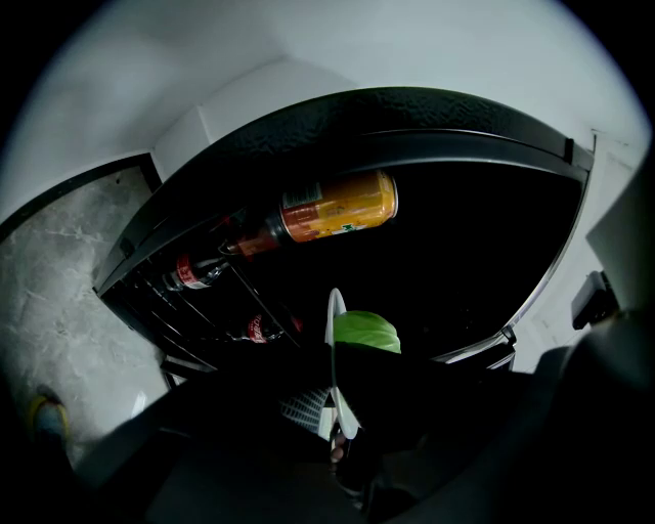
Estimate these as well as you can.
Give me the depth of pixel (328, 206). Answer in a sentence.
From where the picture was taken, pixel (328, 206) is about 0.121 m away.
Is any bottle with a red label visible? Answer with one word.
Yes
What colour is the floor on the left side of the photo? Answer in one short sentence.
The floor is grey.
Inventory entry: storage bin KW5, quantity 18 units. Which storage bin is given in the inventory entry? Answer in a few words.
Storage bin KW5
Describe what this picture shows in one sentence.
A wide-angle view looks into a dark black container or cabinet holding an orange can and bottles with red labels, with a pale gripper part and a bright green object near the middle.
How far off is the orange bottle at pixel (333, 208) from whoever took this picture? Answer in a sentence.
Seen from the camera, the orange bottle at pixel (333, 208) lies at a depth of 0.122 m.
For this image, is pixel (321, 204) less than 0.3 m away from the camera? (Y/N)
Y
